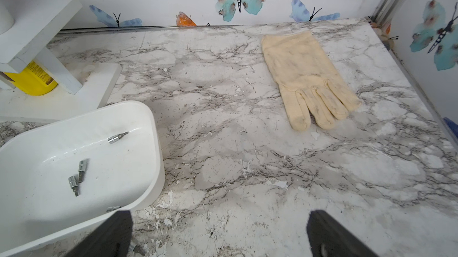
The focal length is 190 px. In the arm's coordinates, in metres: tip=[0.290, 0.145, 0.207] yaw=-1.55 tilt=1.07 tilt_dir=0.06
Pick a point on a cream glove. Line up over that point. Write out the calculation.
Cream glove: pixel (313, 87)
Where the gripper would land: (226, 243)
Gap right in the image ~ 0.178 m
Gap up in the image ~ 0.243 m
Image right, in the arm's axes = (cos(yaw), sin(yaw)) = (cos(-1.55), sin(-1.55)) = (0.021, -1.000)
Image up, in the arm's axes = (-sin(yaw), cos(yaw)) = (1.000, 0.021)
Move = gap right * image right + gap up * image up = 0.178 * (0.021, -1.000) + 0.243 * (1.000, 0.021) = (0.247, -0.173) m
Goal = tip + move = (0.290, 0.145) + (0.247, -0.173) = (0.537, -0.028) m
Length of the move = sqrt(0.247**2 + (-0.173)**2) = 0.302 m
Lined up to begin with (within 0.02 m)? 0.302 >= 0.02, so no
